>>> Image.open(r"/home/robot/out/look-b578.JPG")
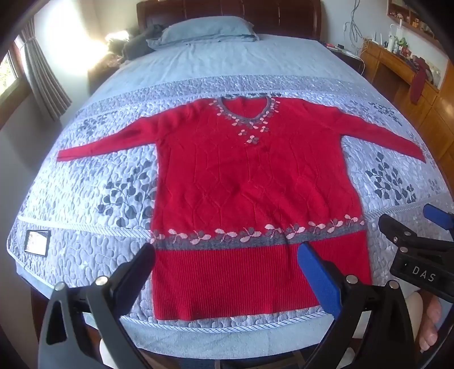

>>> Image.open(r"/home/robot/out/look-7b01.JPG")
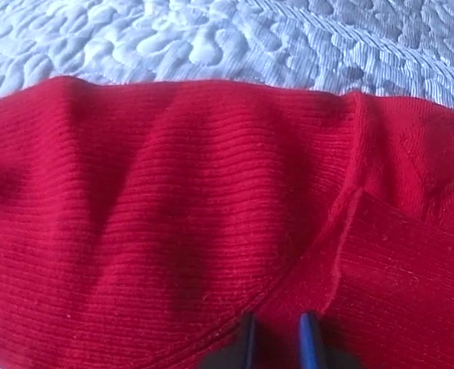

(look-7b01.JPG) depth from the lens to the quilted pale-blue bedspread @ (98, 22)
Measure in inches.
roughly 9 inches

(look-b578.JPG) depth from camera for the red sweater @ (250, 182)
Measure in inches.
roughly 13 inches

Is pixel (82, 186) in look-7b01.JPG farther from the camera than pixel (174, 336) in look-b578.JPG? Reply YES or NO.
NO

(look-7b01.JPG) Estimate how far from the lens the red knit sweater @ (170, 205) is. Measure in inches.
roughly 5 inches

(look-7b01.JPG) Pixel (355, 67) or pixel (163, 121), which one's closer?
pixel (163, 121)

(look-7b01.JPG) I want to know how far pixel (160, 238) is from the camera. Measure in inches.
roughly 5 inches

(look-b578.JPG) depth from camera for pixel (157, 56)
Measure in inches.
roughly 33 inches

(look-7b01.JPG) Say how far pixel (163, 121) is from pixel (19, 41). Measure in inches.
roughly 6 inches

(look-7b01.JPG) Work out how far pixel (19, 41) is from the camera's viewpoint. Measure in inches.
roughly 8 inches

